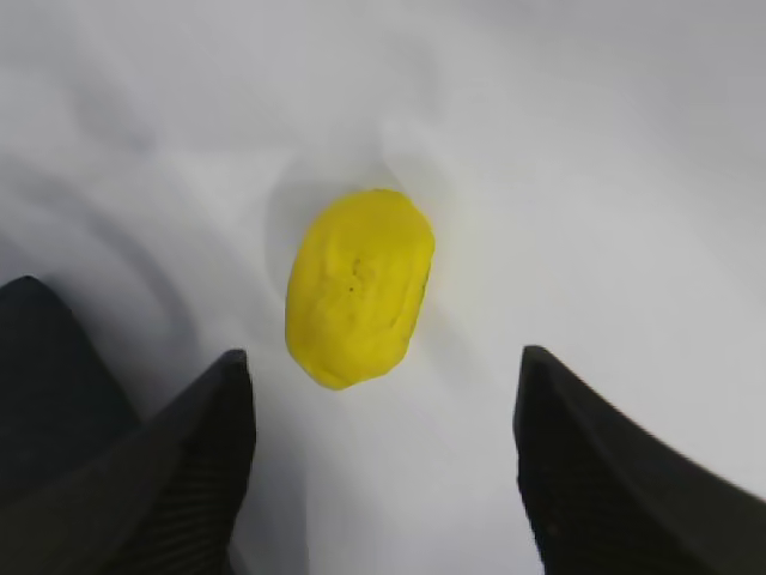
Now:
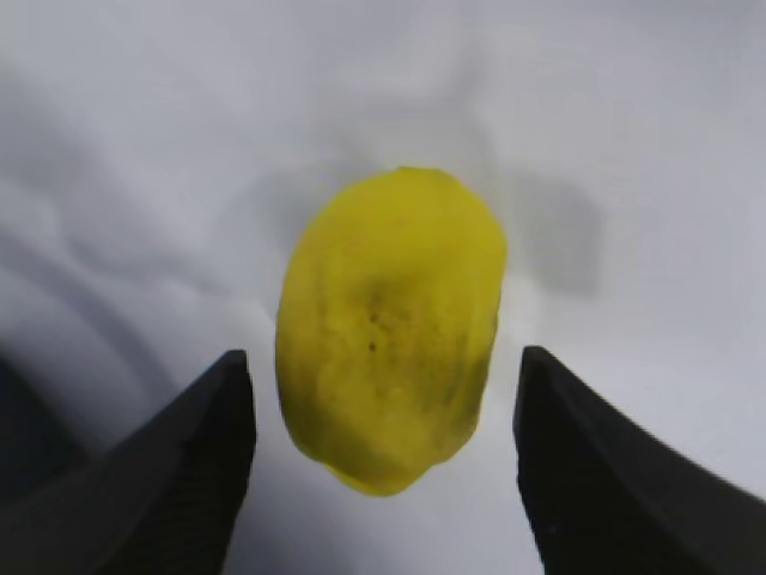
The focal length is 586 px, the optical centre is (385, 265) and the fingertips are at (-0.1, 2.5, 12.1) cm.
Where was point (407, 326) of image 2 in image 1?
[373, 278]
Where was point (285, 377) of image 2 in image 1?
[293, 300]
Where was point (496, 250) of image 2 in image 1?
[428, 242]
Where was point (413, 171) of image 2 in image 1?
[383, 192]
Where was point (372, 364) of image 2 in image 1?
[350, 300]
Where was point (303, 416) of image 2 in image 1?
[301, 327]
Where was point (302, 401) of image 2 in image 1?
[301, 318]
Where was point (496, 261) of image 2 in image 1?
[428, 247]
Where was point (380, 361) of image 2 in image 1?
[354, 298]
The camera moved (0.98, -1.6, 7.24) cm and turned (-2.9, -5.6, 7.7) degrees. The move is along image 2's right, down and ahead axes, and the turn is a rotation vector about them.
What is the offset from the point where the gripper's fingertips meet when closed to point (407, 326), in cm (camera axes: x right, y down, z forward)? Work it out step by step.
In image 1: (373, 278)
Lens distortion: small
With the camera's turn undone = (373, 278) rotated by (2.9, 5.6, -7.7) degrees = (430, 246)
Disparity in y = 246 - 326 = -80 px
Pixels from centre = 246 - 265 = -19 px
Depth = (focal length * move down - pixels from centre * move ahead) / disparity = (586 * (-1.6) - (-19) * 7.24) / (-80) = (-937.6 - (-137.56)) / (-80) = -800.04 / (-80) = 10.0 cm
Right of the camera = (x - centre x) * depth / focal length = (407 - 385) * 10.0 / 586 = 0.4 cm
Down from the camera = (y - centre y) * depth / focal length = (326 - 265) * 10.0 / 586 = 1.0 cm
From the fingertips = (right, down, depth) - fingertips = (0.4, 1.0, 10.0) - (-0.1, 2.5, 12.1) = (0.5, -1.5, -2.1) cm
Between the fingers? no
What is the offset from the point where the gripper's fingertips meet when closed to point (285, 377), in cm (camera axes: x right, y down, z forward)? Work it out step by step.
In image 1: (293, 300)
Lens distortion: small
With the camera's turn undone = (293, 300) rotated by (2.9, 5.6, -7.7) degrees = (354, 278)
Disparity in y = 278 - 377 = -99 px
Pixels from centre = 278 - 265 = 13 px
Depth = (focal length * move down - pixels from centre * move ahead) / disparity = (586 * (-1.6) - 13 * 7.24) / (-99) = (-937.6 - 94.12) / (-99) = -1031.72 / (-99) = 10.4 cm
Right of the camera = (x - centre x) * depth / focal length = (285 - 385) * 10.4 / 586 = -1.8 cm
Down from the camera = (y - centre y) * depth / focal length = (377 - 265) * 10.4 / 586 = 2.0 cm
From the fingertips = (right, down, depth) - fingertips = (-1.8, 2.0, 10.4) - (-0.1, 2.5, 12.1) = (-1.7, -0.5, -1.7) cm
Between the fingers? maybe
